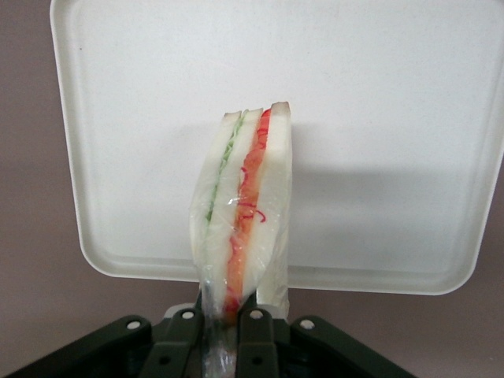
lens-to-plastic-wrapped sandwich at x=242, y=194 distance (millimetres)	146
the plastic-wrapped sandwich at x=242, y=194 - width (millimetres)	47
